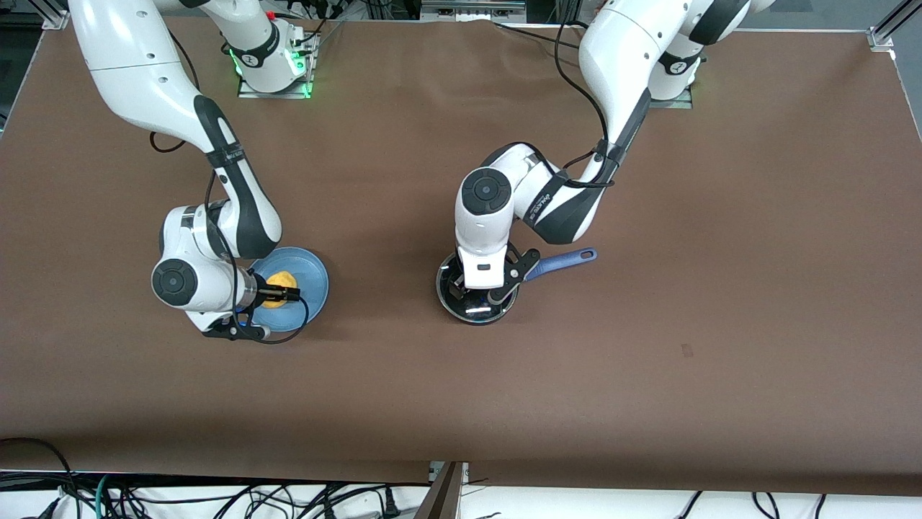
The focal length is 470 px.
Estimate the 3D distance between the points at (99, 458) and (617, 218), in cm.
124.9
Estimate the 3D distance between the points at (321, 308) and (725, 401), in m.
0.90
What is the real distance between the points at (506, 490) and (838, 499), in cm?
67.6
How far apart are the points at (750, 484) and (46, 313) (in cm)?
157.8
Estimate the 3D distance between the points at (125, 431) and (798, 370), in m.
1.45
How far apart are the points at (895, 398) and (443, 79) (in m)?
1.28
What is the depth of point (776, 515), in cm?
94.8
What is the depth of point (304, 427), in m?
0.99
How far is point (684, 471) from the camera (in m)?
0.96
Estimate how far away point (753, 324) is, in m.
1.06
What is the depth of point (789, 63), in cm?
129.4
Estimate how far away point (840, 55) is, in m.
1.31
